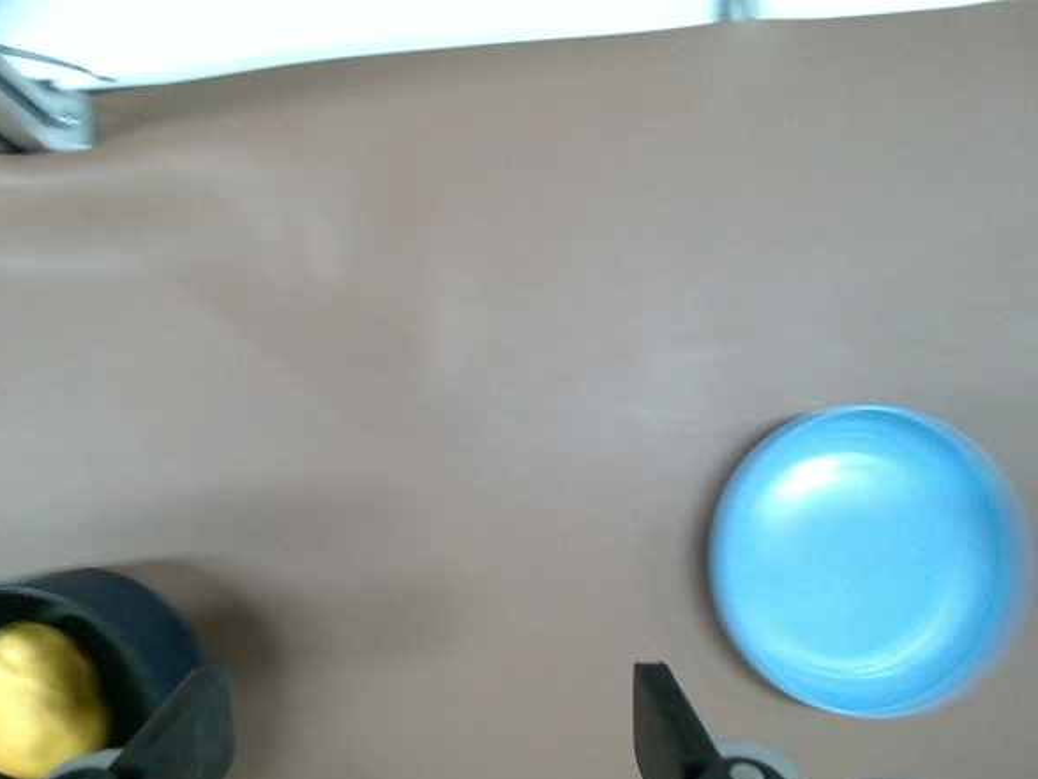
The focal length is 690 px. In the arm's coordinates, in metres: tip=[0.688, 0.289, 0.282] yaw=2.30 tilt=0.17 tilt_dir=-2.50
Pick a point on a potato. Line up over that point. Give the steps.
Potato: at (29, 696)
Going straight down, the gripper lands at: (451, 539)
Offset right in the picture ≈ -0.232 m
Offset up in the picture ≈ -0.077 m
Picture right, in the arm's axes = (cos(yaw), sin(yaw)) = (cos(2.30), sin(2.30)) = (-0.666, 0.746)
Picture up, in the arm's axes = (-sin(yaw), cos(yaw)) = (-0.746, -0.666)
Move = offset right * picture right + offset up * picture up = -0.232 * (-0.666, 0.746) + (-0.077) * (-0.746, -0.666) = (0.212, -0.122) m
Goal = tip + move = (0.688, 0.289) + (0.212, -0.122) = (0.900, 0.167) m
Length of the move = sqrt(0.212^2 + (-0.122)^2) = 0.245 m
Lined up before moving (within 0.02 m)? 0.245 >= 0.02, so no
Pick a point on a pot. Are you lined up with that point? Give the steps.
Pot: at (103, 612)
Going straight down, the gripper lands at: (451, 539)
Offset right in the picture ≈ -0.191 m
Offset up in the picture ≈ -0.031 m
Picture right, in the arm's axes = (cos(yaw), sin(yaw)) = (cos(2.30), sin(2.30)) = (-0.666, 0.746)
Picture up, in the arm's axes = (-sin(yaw), cos(yaw)) = (-0.746, -0.666)
Move = offset right * picture right + offset up * picture up = -0.191 * (-0.666, 0.746) + (-0.031) * (-0.746, -0.666) = (0.150, -0.122) m
Goal = tip + move = (0.688, 0.289) + (0.150, -0.122) = (0.838, 0.167) m
Length of the move = sqrt(0.150^2 + (-0.122)^2) = 0.193 m
Lined up (within 0.02 m)? 0.193 >= 0.02, so no
